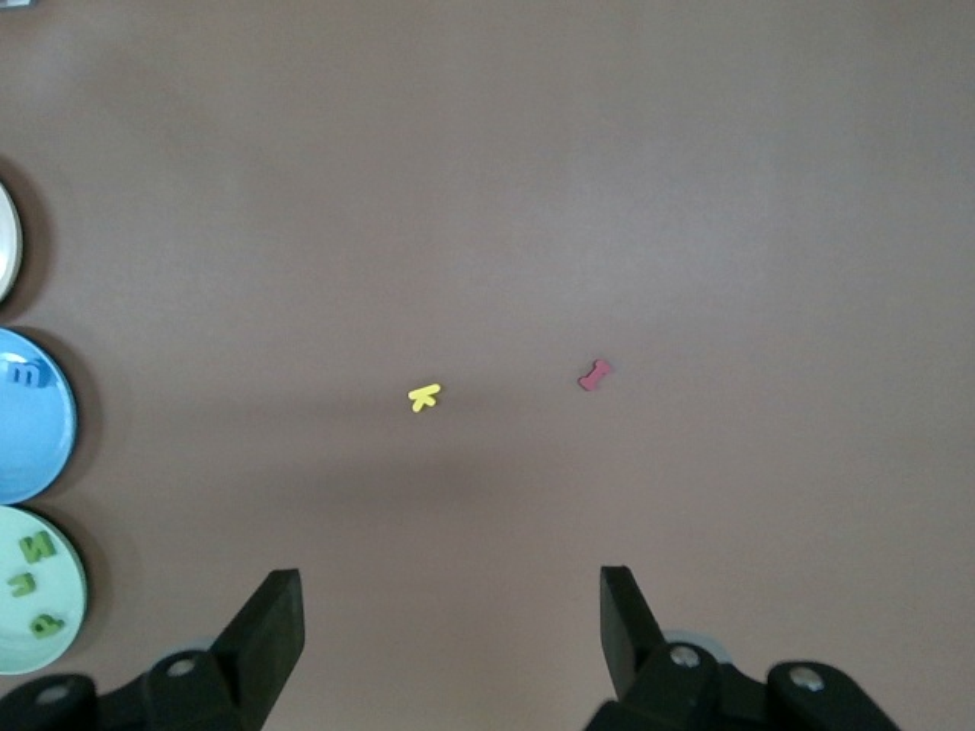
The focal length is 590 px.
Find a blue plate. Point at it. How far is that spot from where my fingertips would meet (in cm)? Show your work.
Where the fingertips would meet: pixel (451, 582), depth: about 16.4 cm
Blue plate: pixel (38, 414), depth: about 65.4 cm
Forward = object depth - fingertip depth = 65.4 - 16.4 = 49.0 cm
Right of the fingertips: about -49.6 cm
Down from the fingertips: about -0.7 cm
Distance = sqrt(forward^2 + right^2 + down^2) = sqrt(49.0^2 + (-49.6)^2 + (-0.7)^2) = 69.7 cm
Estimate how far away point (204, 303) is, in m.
0.625
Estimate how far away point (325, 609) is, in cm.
65.2
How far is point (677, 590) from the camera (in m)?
0.615
